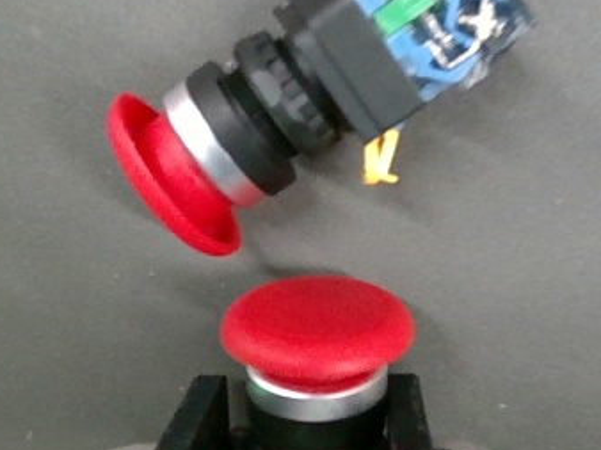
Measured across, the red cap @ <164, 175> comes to 1.1 centimetres.
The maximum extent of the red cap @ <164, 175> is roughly 3.6 centimetres.
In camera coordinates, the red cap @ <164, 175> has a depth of 12.7 centimetres.
